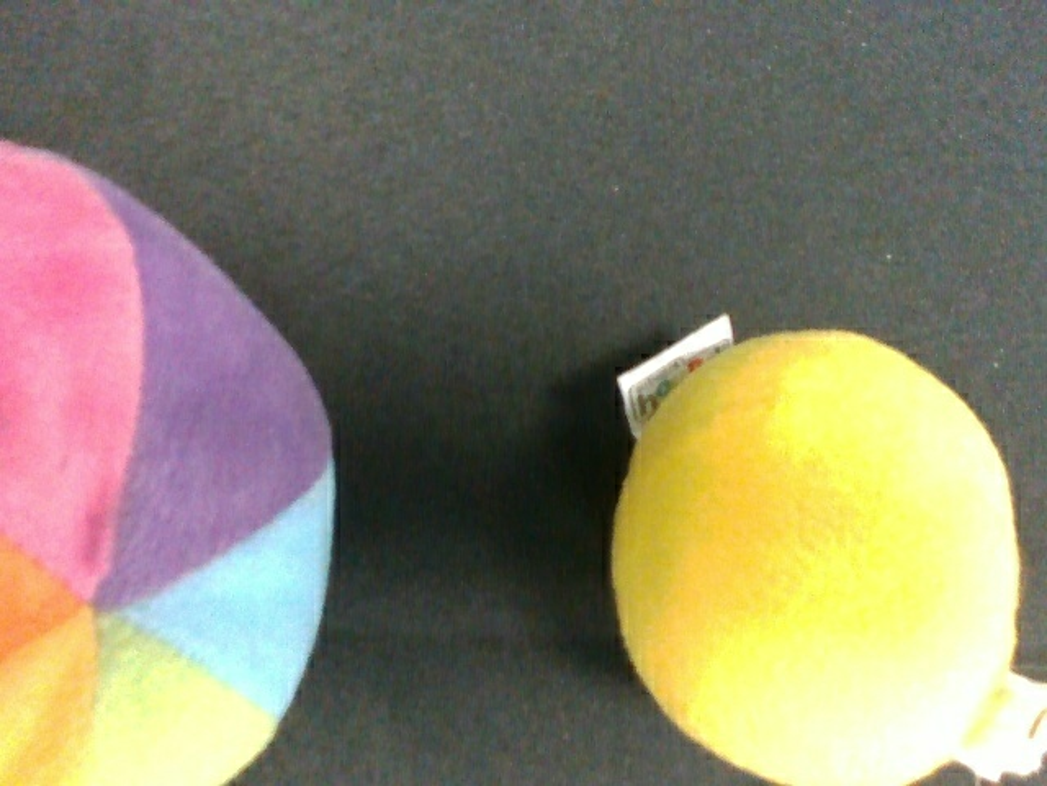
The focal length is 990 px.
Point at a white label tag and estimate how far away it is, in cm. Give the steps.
Position in the image: (645, 385)
Opposite edges: (625, 409), (723, 315)
Size in pixels = √((723 - 625)² + (409 - 315)²) = 136 px
Real size ≈ 2.5 cm
Distance = focal length · real size / size in pixels = 990 · 2.5 / 136 = 18.2 cm
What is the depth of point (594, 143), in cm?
19.6
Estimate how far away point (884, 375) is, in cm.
14.8
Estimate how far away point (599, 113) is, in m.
0.196
